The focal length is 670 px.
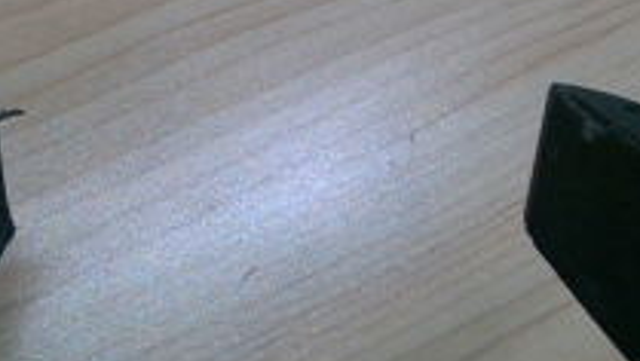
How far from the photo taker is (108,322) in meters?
0.113

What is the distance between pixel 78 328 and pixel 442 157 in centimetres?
8.4

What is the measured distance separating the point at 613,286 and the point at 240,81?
0.084 metres

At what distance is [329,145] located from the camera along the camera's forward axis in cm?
14.4

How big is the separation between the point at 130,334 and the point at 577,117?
78 mm

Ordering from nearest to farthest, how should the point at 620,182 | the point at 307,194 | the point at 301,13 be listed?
the point at 620,182, the point at 307,194, the point at 301,13

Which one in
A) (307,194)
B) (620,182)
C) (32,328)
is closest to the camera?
(620,182)

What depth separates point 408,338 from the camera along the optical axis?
0.129 metres

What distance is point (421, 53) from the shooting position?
6.46 inches

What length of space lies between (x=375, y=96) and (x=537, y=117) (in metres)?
0.040

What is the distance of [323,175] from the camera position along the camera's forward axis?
0.458ft

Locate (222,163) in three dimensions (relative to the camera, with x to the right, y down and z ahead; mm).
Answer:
(-20, -3, 134)

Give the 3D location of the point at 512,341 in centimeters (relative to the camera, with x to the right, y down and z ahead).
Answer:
(3.6, 3.0, 13.5)

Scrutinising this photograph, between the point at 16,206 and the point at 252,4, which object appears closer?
the point at 16,206

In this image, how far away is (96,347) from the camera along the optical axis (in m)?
0.111

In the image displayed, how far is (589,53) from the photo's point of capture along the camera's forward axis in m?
0.182

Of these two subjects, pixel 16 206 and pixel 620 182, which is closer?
pixel 620 182

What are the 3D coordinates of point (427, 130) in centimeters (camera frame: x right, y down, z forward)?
(2.3, -1.2, 15.3)

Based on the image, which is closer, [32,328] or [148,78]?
[32,328]

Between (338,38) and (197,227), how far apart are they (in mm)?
60

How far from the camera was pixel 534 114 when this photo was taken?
0.166 meters

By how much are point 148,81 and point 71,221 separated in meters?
0.036

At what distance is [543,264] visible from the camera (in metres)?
0.146
